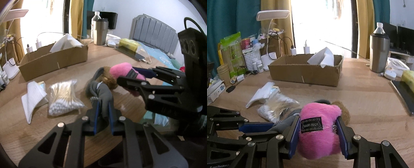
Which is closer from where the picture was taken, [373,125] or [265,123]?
[265,123]

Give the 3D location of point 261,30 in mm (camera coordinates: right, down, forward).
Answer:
(-358, -394, 581)

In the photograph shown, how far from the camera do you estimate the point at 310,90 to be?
0.288 metres

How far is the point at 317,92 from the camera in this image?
0.907ft

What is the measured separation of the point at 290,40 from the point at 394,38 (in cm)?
162.6

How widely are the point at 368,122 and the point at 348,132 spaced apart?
120 mm

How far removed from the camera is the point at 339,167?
0.101 metres

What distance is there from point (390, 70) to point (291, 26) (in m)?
0.657

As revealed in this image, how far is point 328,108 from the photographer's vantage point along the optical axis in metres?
0.113

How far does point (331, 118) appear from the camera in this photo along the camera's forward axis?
0.343ft

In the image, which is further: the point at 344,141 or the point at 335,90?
the point at 335,90

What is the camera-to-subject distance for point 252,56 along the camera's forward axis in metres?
0.477

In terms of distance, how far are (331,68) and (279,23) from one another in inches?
23.54

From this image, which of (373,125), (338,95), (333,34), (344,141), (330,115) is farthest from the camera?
(333,34)

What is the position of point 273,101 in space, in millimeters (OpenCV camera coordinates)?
(-85, 38, 211)

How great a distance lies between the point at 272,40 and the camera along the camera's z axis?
1.742ft

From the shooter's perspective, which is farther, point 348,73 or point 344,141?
point 348,73

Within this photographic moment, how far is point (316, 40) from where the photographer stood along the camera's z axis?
1.962m

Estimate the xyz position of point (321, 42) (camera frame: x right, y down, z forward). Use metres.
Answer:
(0.218, -0.879, 1.948)

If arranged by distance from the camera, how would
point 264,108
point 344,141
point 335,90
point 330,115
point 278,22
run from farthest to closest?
point 278,22, point 335,90, point 264,108, point 330,115, point 344,141

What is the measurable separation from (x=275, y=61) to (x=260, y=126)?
1.028 ft

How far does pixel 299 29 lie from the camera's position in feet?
6.191

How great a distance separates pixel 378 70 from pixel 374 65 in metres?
0.031
